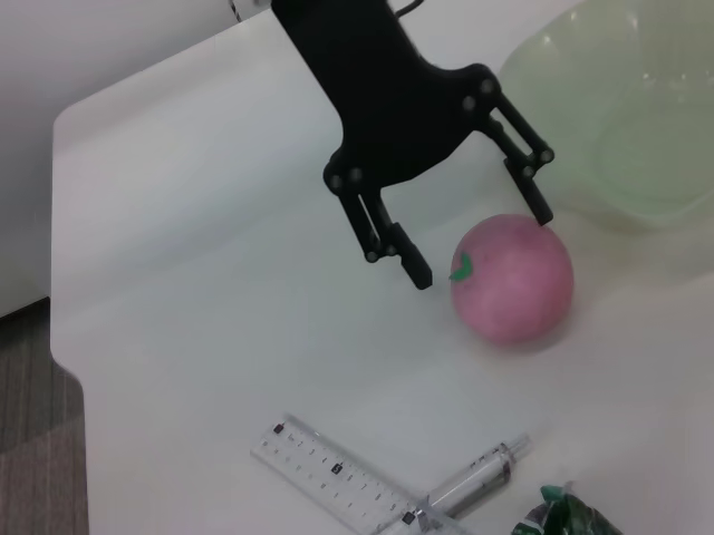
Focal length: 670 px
Operator: Checking: how far is the peach at (515, 281) from my camera right now? Reply in plain English.
Robot: Close to 32.9 cm.
Operator: how wide would u say the peach at (515, 281) is
Reply in plain English.
Robot: That'd be about 6.1 cm.
